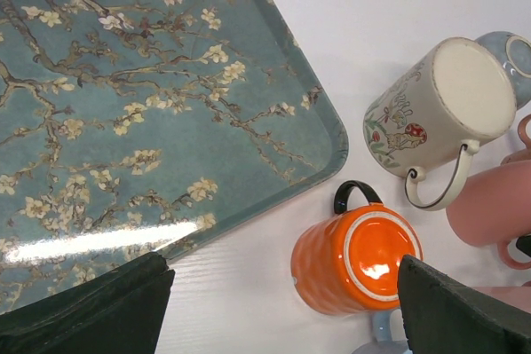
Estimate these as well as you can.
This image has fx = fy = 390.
**Question:** If the image is revealed gradually from the bottom up, which of the orange mug @ (350, 250) or the cream mug @ (444, 111) appears first?
**Answer:** The orange mug.

**Question:** In this frame rotated by 180 degrees, is the pink mug @ (517, 199) to the right or left of the orange mug @ (350, 250)?
**Answer:** Left.

**Question:** Pushing the pink mug @ (517, 199) in a straight line until it touches the orange mug @ (350, 250): which way does the pink mug @ (517, 199) travel in the camera's view, right or left?
**Answer:** Left.

**Question:** Splitting the photo into two halves along a vertical line through the gripper, is the cream mug @ (444, 111) found in the left or right part?
**Answer:** Right.

